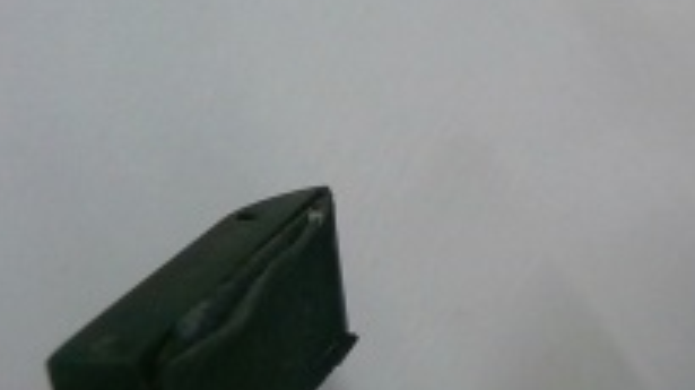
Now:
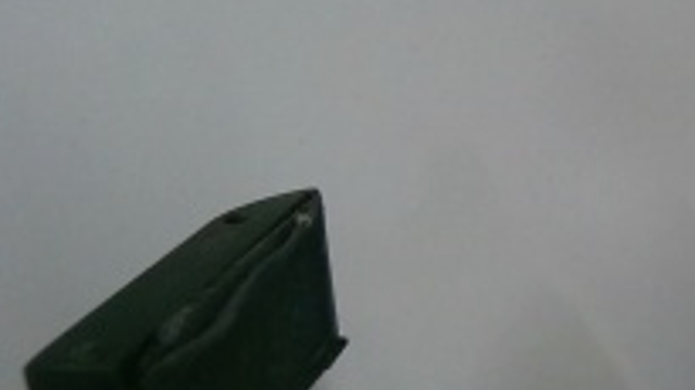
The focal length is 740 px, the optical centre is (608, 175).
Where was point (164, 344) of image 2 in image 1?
on the gripper
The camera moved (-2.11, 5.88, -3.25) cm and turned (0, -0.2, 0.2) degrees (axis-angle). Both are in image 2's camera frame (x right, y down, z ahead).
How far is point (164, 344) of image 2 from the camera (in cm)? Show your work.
Match in image 1: it moves with the camera, so can't triangulate
Depth by eye: about 6.0 cm
